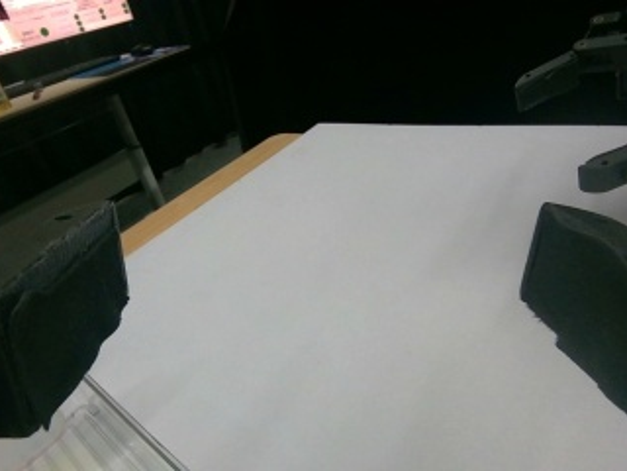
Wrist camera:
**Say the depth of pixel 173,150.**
2339 millimetres

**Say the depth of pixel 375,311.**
316 millimetres

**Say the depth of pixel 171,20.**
2158 millimetres

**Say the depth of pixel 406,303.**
316 millimetres

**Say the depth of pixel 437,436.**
228 millimetres

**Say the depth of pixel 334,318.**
317 millimetres

